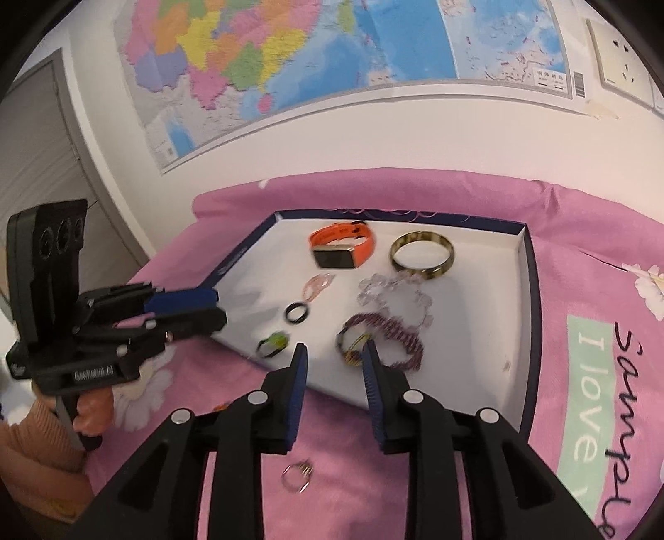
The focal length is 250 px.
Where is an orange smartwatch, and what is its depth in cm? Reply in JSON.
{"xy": [337, 256], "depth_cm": 23.5}
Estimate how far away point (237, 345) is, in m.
0.212
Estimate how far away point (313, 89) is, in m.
0.262
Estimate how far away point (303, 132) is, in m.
0.323
